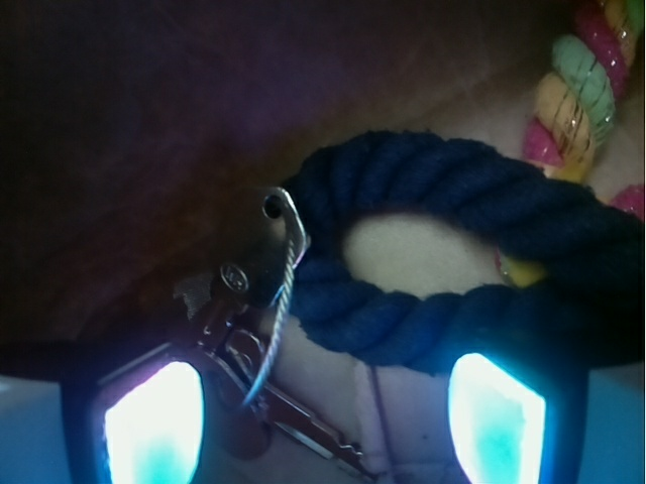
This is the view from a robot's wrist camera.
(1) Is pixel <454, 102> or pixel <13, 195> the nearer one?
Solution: pixel <13, 195>
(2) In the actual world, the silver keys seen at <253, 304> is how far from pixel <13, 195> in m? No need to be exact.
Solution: 0.06 m
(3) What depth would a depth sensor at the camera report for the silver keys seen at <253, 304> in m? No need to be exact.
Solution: 0.08 m
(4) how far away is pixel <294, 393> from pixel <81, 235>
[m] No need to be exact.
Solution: 0.07 m
